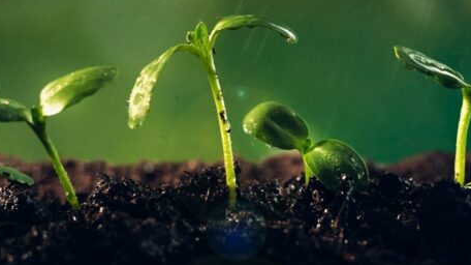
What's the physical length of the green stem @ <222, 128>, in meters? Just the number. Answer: 0.041
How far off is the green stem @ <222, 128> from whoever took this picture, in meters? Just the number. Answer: 0.264
